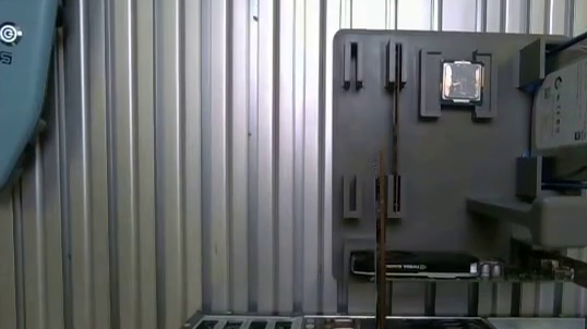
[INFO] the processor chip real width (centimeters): 3
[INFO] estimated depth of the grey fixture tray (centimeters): 37
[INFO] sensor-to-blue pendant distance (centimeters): 32
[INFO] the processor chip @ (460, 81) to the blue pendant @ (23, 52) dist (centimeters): 34
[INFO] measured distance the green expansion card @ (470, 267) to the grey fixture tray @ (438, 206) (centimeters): 8
